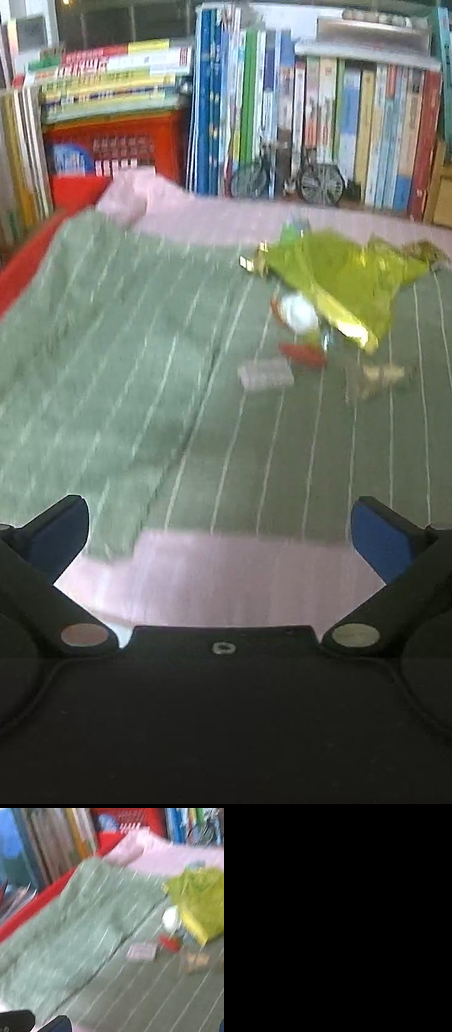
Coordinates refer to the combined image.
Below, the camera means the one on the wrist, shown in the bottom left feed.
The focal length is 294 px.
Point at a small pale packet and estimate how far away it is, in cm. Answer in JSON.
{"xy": [142, 952], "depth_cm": 43.7}
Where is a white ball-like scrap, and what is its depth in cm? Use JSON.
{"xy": [171, 918], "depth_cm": 43.2}
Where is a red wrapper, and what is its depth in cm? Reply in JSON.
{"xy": [169, 943], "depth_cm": 43.6}
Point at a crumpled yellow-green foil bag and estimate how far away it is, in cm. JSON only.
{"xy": [207, 900], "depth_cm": 43.0}
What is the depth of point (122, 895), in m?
0.571
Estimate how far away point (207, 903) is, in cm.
42.8
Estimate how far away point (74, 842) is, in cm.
73.9
